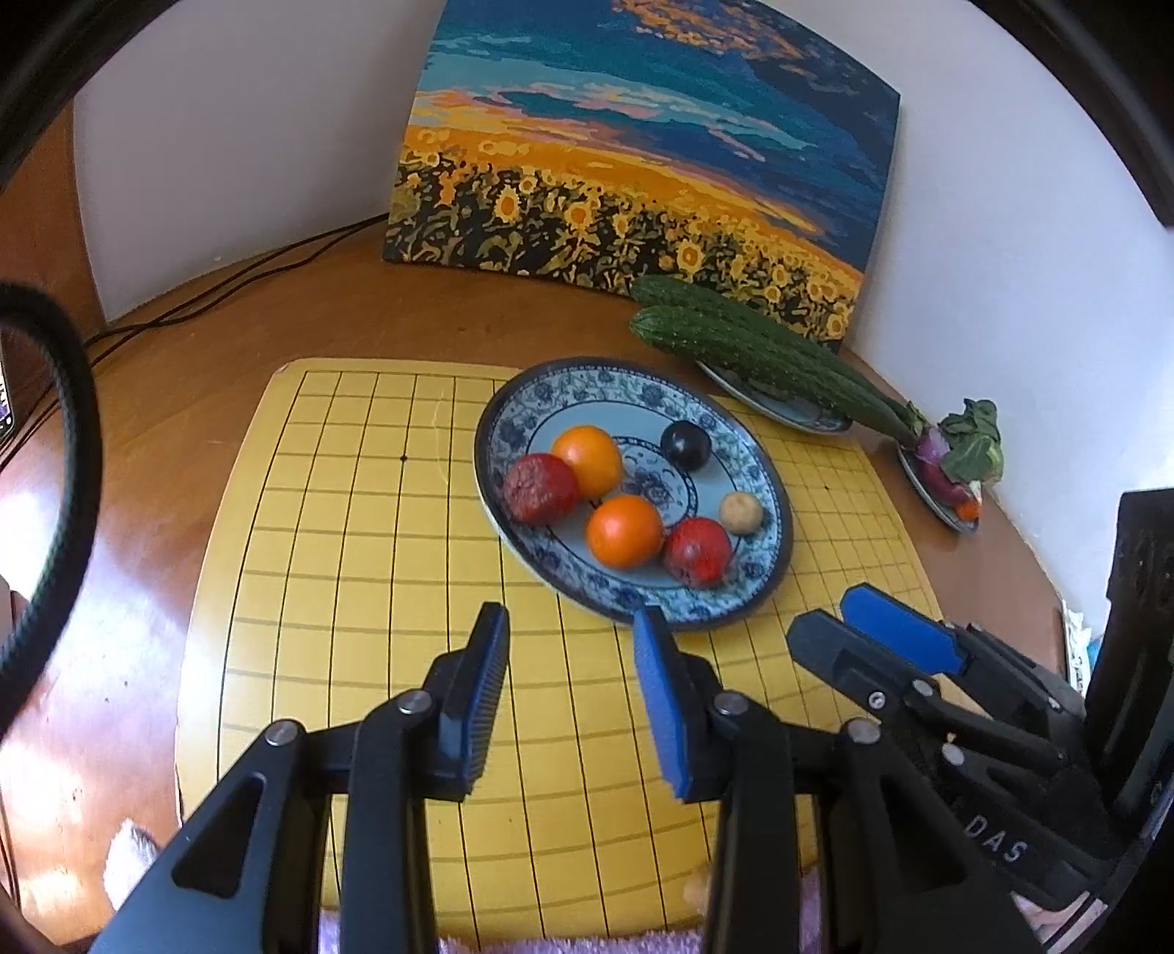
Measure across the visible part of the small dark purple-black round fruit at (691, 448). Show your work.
Physical size ≈ 2.9 cm
Endpoints: (664, 430), (707, 459)
Size in pixels = √((707 - 664)² + (459 - 430)²) = 52 px
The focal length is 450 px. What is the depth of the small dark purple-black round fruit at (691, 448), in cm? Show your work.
Depth = focal length × physical size / size in pixels = 450 × 2.9 / 52 = 25.1 cm
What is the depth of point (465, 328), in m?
0.300
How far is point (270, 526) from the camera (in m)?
0.171
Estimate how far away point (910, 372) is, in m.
0.454
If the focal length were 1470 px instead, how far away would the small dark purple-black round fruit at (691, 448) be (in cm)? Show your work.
Depth = focal length × physical size / size in pixels = 1470 × 2.9 / 52 = 82.0 cm
